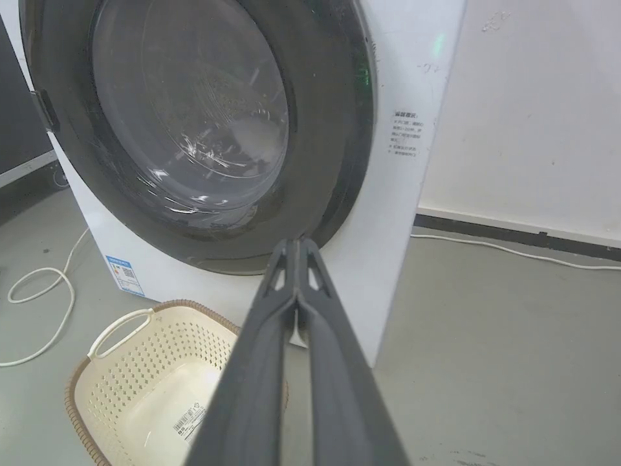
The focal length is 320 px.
viewer distance to the cream perforated laundry basket at (96, 382): 47 cm
more distant of pixel (550, 389) / pixel (244, 230): Pixel (550, 389)
measured depth of pixel (574, 58): 67 cm
the washing machine at (393, 213) z-depth: 39 cm
distance from camera to pixel (425, 283): 82 cm
measured depth of pixel (184, 170): 50 cm
depth at pixel (271, 171): 43 cm
range to pixel (420, 292): 80 cm
